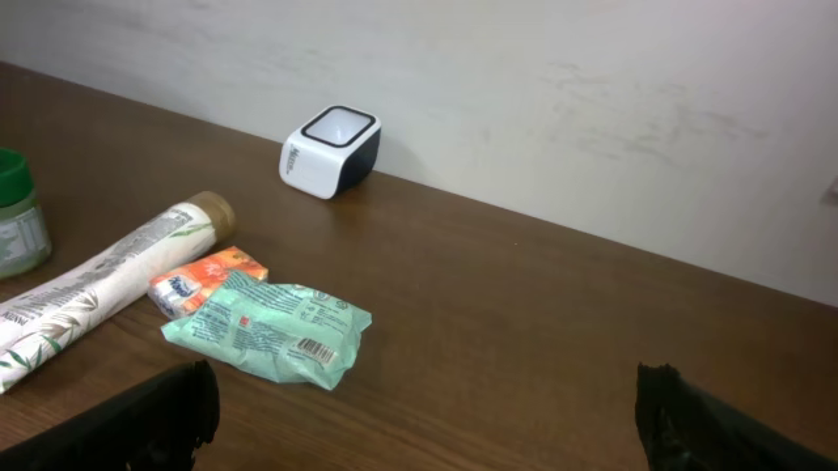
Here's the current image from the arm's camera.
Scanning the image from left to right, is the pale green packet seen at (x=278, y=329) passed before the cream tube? no
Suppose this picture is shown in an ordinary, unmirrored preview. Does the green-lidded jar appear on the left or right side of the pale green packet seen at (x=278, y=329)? left
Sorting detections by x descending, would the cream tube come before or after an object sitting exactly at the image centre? after
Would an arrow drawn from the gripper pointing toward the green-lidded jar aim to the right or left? left
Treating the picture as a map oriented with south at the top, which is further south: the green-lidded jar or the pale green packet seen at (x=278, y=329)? the green-lidded jar
